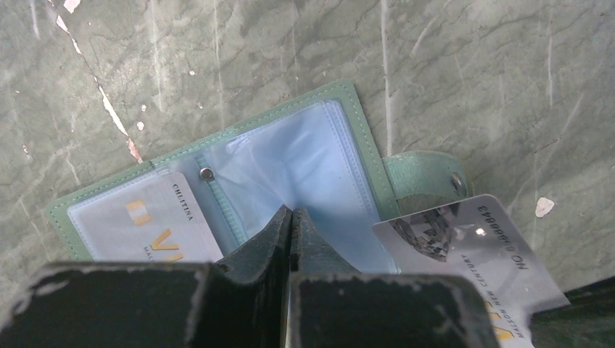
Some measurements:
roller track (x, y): not in frame
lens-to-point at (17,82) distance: 14.6 cm
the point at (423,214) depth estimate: 11.1 cm
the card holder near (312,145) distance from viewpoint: 14.9 cm
